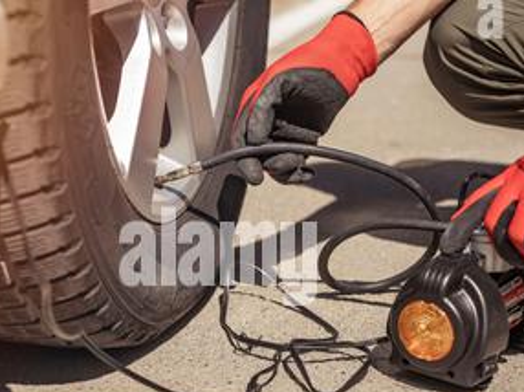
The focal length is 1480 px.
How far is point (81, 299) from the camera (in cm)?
121.1
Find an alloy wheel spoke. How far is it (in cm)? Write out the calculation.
Pixel: (140, 108)
Opposite edges: (141, 196), (147, 15)
Span in pixels = √((147 − 141)² + (196 − 15)²) = 181 px
Real span ≈ 16.4 cm
Distance from the camera = focal length × real span / span in pixels = 1480 × 16.4 / 181 = 134.1 cm
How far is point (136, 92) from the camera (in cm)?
133.2
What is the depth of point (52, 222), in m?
1.16
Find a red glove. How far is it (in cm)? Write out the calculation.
Pixel: (303, 96)
Opposite edges: (242, 173), (361, 24)
Span in pixels = √((361 − 242)² + (173 − 24)²) = 191 px
Real span ≈ 18.1 cm
Distance from the camera = focal length × real span / span in pixels = 1480 × 18.1 / 191 = 140.3 cm
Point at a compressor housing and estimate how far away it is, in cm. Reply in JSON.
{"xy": [473, 317], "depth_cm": 123.2}
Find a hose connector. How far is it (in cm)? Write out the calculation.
Pixel: (180, 174)
Opposite edges: (156, 182), (202, 165)
Span in pixels = √((202 − 156)² + (182 − 165)²) = 49 px
Real span ≈ 4.5 cm
Distance from the camera = focal length × real span / span in pixels = 1480 × 4.5 / 49 = 135.9 cm
